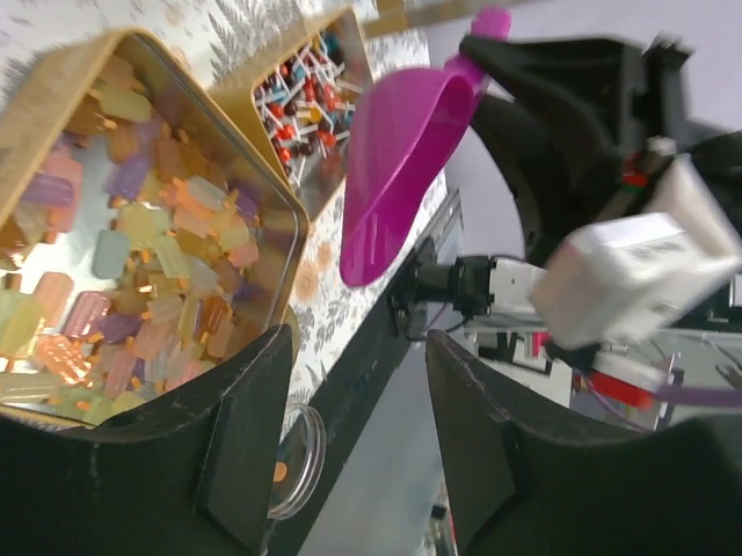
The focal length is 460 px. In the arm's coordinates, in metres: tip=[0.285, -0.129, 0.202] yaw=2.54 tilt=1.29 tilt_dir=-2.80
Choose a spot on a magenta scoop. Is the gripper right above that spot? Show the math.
Magenta scoop: at (413, 116)
Spot straight below the gripper: (51, 318)
Offset right in the image ≈ 0.017 m
Offset up in the image ≈ 0.077 m
Image right, in the arm's axes = (cos(yaw), sin(yaw)) = (cos(2.54), sin(2.54)) = (-0.824, 0.566)
Image up, in the arm's axes = (-sin(yaw), cos(yaw)) = (-0.566, -0.824)
Move = offset right × image right + offset up × image up = 0.017 × (-0.824, 0.566) + 0.077 × (-0.566, -0.824) = (-0.058, -0.054) m
Target = tip + move = (0.285, -0.129) + (-0.058, -0.054) = (0.227, -0.183) m
Length of the move = √((-0.058)² + (-0.054)²) = 0.079 m
Lined up (within 0.02 m)? 0.079 ≥ 0.02, so no
